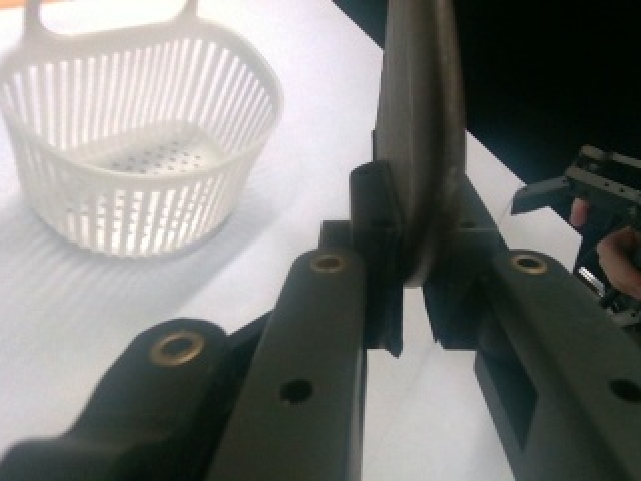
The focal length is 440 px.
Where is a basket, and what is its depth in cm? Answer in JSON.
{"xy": [143, 105], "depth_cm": 28.0}
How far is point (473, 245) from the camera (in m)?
0.086
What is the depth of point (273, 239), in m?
0.319
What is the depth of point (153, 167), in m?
0.294
